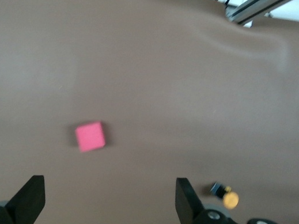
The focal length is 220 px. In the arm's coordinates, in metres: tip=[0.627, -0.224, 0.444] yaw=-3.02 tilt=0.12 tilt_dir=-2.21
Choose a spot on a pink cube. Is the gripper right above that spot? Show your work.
Pink cube: pixel (90, 136)
Where the gripper would land: (108, 128)
Offset right in the image ≈ -0.044 m
Offset up in the image ≈ -0.013 m
Image right, in the arm's axes = (cos(yaw), sin(yaw)) = (cos(-3.02), sin(-3.02)) = (-0.993, -0.121)
Image up, in the arm's axes = (-sin(yaw), cos(yaw)) = (0.121, -0.993)
Move = offset right * image right + offset up * image up = -0.044 * (-0.993, -0.121) + (-0.013) * (0.121, -0.993) = (0.042, 0.018) m
Target = tip + move = (0.627, -0.224) + (0.042, 0.018) = (0.669, -0.206) m
Length of the move = sqrt(0.042^2 + 0.018^2) = 0.046 m
Lined up (within 0.02 m)? 0.046 >= 0.02, so no
